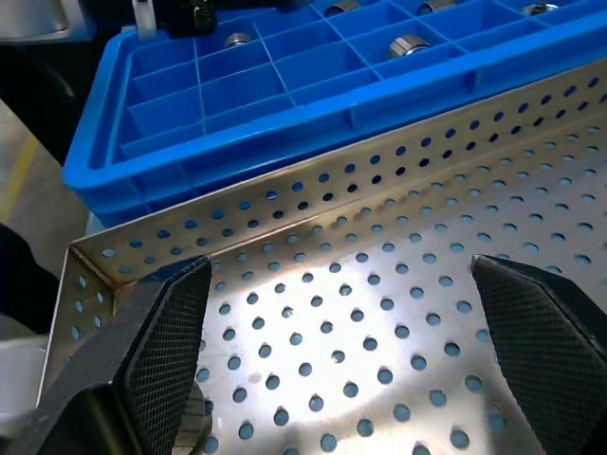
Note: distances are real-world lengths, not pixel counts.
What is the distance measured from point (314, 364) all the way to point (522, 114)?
0.186 metres

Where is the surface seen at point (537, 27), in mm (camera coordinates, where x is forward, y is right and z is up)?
(251, 164, 137)

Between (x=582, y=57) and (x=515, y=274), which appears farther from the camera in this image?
(x=582, y=57)

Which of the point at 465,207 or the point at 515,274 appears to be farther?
the point at 465,207

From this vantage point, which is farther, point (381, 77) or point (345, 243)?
point (381, 77)

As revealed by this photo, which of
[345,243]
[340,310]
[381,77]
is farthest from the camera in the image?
[381,77]

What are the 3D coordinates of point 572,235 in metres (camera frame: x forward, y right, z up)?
(0.182, 0.136, -0.003)

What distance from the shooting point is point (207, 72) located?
31.4 cm

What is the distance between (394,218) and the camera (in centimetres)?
21.2

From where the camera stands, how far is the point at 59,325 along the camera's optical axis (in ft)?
0.532

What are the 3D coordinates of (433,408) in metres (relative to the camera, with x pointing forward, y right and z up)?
(0.144, 0.053, -0.070)

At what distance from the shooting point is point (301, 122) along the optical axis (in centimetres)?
18.6

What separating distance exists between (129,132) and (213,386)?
0.193 m

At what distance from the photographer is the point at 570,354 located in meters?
0.065

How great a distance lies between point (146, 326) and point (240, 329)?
12.2cm

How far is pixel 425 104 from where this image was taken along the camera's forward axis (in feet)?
0.666

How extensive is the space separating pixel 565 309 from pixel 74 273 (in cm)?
19.8

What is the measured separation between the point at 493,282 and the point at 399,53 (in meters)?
0.218

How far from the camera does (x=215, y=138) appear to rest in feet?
0.614

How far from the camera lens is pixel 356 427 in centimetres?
14.5

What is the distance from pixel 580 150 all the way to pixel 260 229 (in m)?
0.196

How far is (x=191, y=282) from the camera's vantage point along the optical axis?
0.087 meters

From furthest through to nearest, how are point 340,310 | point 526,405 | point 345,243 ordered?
point 345,243
point 340,310
point 526,405
